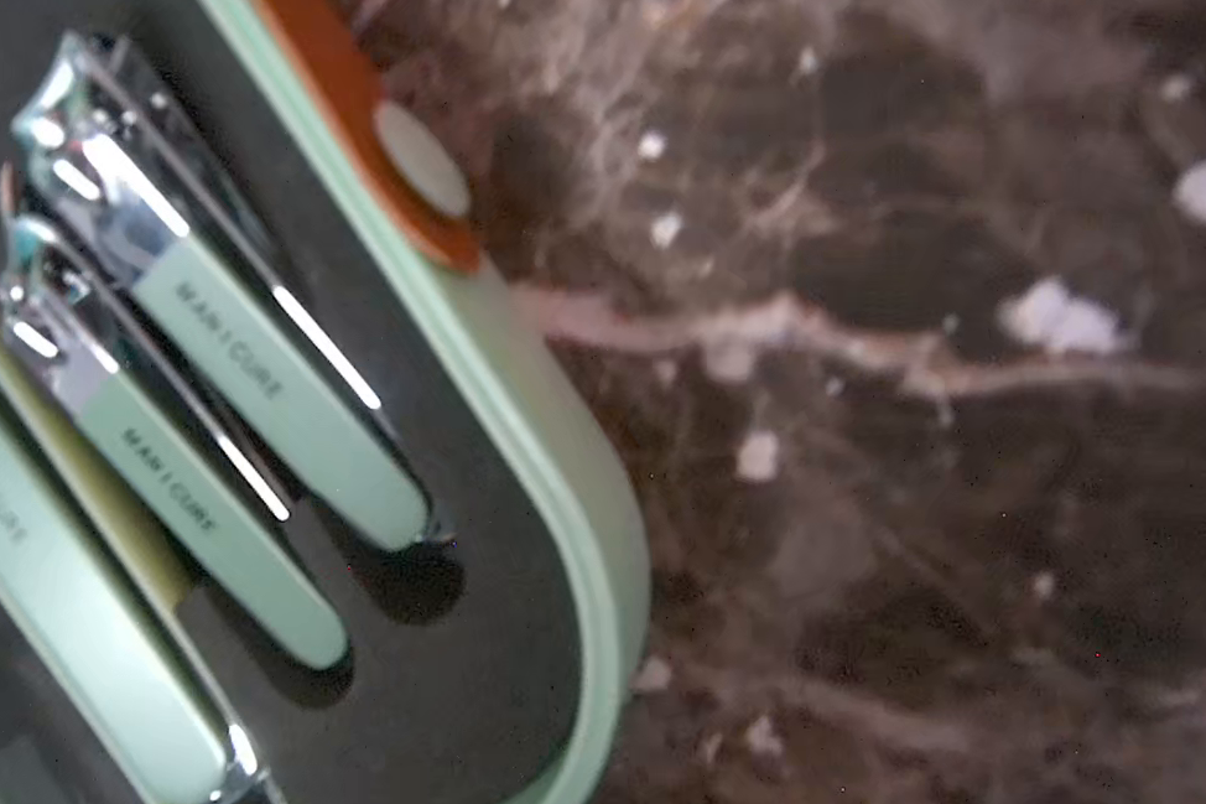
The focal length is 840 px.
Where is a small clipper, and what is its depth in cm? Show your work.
Location: (125, 174)
Edges: (49, 68), (387, 549)
Apparent size = sqrt((387 - 49)**2 + (549 - 68)**2) = 588 px
Actual size ~ 5.6 cm
Depth = focal length * actual size / apparent size = 840 * 5.6 / 588 = 8.0 cm
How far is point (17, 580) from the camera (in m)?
0.10
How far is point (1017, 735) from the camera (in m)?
0.08
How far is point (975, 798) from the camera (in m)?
0.08
